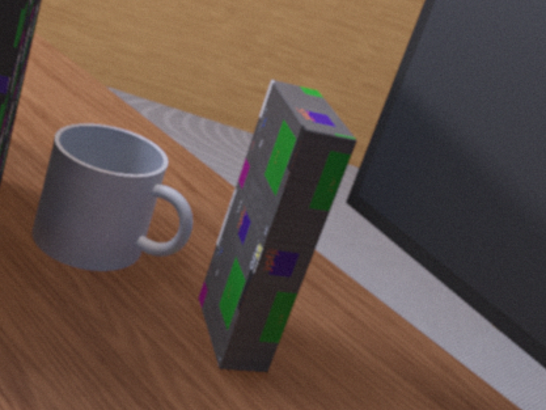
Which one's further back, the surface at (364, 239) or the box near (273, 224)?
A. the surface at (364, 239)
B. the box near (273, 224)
A
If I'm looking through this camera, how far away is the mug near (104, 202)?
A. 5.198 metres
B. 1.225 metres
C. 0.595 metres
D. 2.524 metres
C
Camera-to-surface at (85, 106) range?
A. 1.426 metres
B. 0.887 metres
B
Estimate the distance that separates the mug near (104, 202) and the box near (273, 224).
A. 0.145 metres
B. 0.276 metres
A
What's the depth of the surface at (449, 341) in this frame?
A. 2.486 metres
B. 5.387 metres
A
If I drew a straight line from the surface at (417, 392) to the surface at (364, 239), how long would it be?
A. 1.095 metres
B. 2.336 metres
B
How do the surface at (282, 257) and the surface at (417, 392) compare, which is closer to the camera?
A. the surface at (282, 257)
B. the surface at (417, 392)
A
